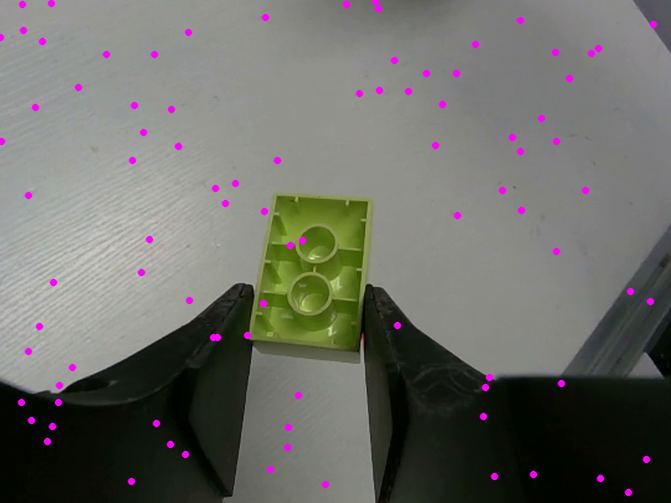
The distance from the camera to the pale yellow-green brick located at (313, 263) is 142 mm.
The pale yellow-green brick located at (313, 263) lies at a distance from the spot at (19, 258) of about 224 mm.
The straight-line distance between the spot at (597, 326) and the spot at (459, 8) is 322 mm.
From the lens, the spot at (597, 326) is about 441 mm away.
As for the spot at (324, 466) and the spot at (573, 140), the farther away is the spot at (573, 140).
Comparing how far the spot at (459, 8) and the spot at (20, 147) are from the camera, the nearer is the spot at (20, 147).
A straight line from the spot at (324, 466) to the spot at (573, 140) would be 384 mm long.
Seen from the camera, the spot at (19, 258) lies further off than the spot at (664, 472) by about 247 mm.
